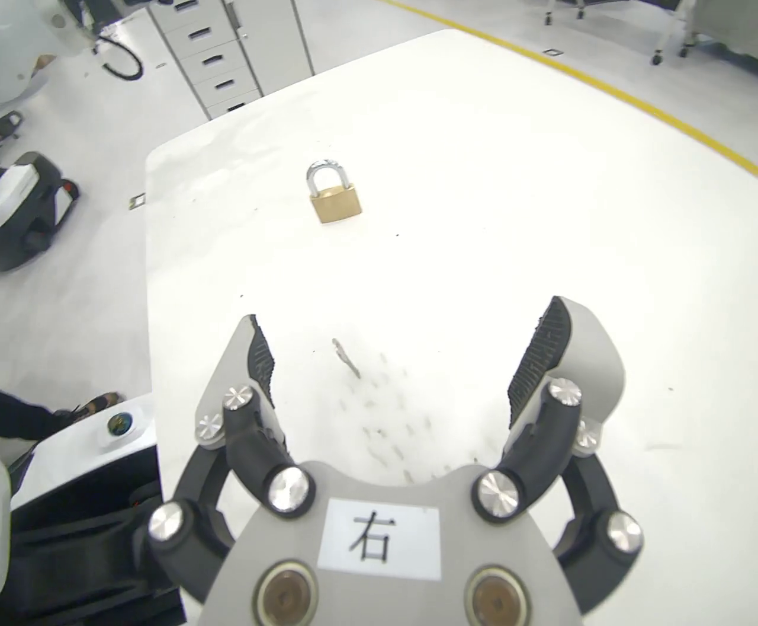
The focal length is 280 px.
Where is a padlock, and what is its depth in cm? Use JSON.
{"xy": [333, 195], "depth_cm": 27.7}
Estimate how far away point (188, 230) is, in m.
0.341
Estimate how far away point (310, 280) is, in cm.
26.5
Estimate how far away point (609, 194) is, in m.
0.254
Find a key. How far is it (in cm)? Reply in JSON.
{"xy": [346, 358], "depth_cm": 21.1}
